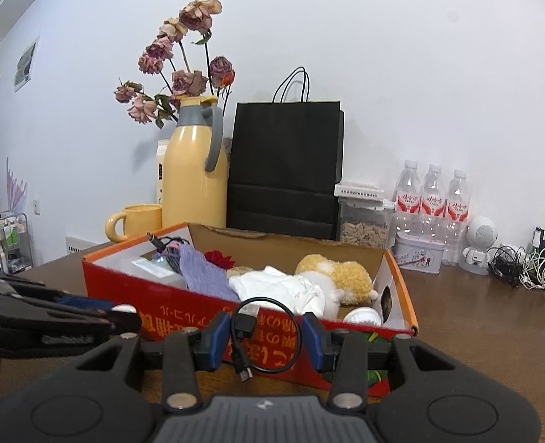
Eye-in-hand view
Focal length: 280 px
foreground pick, point 110,205 vs point 483,92: Point 483,92
deeper of point 401,219 and point 33,164: Point 33,164
camera-to-point 500,162 distance: 52 cm
range to point 422,236: 55 cm
point 321,236 range from camera: 59 cm
direct distance point 401,219–point 33,164: 181 cm
